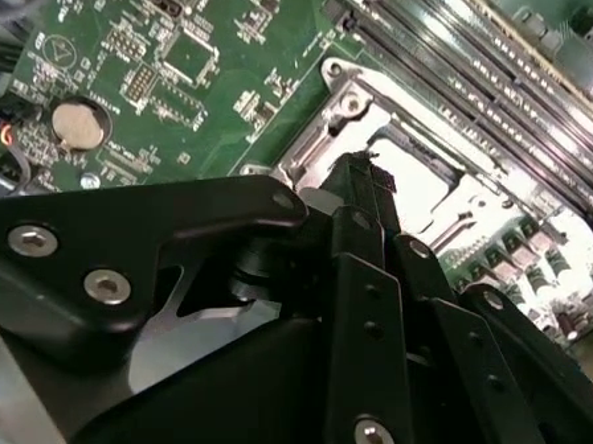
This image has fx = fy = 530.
distance from camera to pixel [314, 397]?
2.9 inches
Going by depth from the camera, is pixel [571, 352] the nearer one relative to pixel [8, 418]?
No
How far is pixel [72, 212] from me, looking through this camera?
3.3 inches
What's the distance to pixel [324, 284] from the camera position?
3.9 inches
Range to pixel [380, 321]?
3.4 inches
distance camera pixel [49, 208]
3.3 inches
Pixel [571, 352] from pixel [380, 321], distance?
8.7 inches
If I drew a straight line from pixel [314, 397] to pixel [72, 212], how long would it be?
1.9 inches
